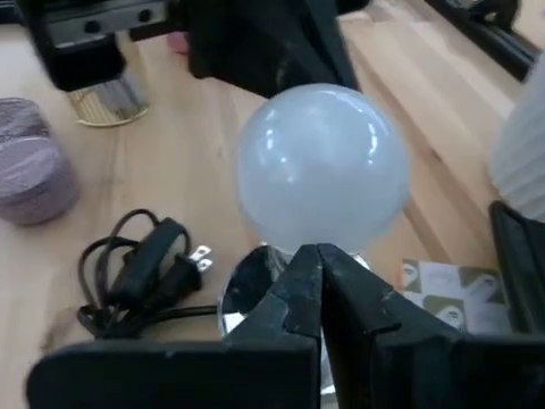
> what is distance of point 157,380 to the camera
About 1.4 inches.
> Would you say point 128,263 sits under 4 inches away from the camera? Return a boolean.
False
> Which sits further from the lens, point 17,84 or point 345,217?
Point 17,84.
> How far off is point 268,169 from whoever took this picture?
About 4.6 inches.
